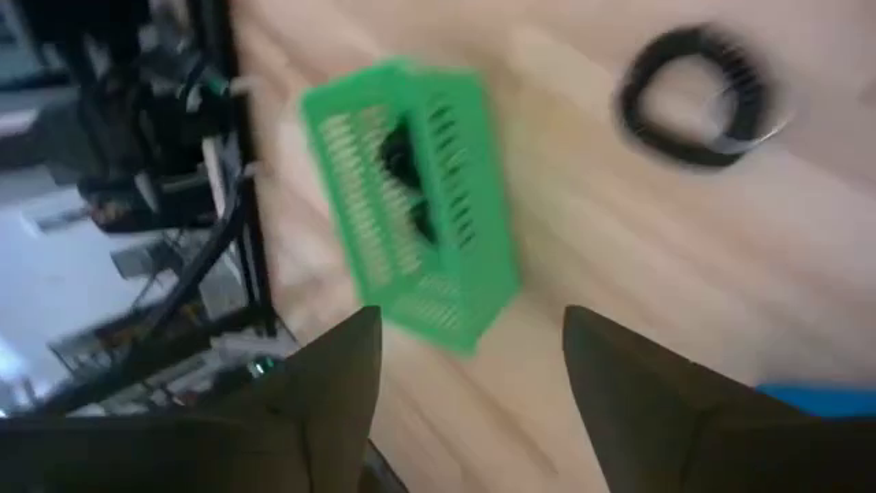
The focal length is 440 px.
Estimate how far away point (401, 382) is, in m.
0.47
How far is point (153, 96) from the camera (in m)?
0.44
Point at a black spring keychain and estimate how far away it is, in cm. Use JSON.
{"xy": [689, 41], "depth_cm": 14.9}
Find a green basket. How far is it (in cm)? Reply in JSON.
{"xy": [440, 282], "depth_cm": 31.1}
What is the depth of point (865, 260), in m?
0.14
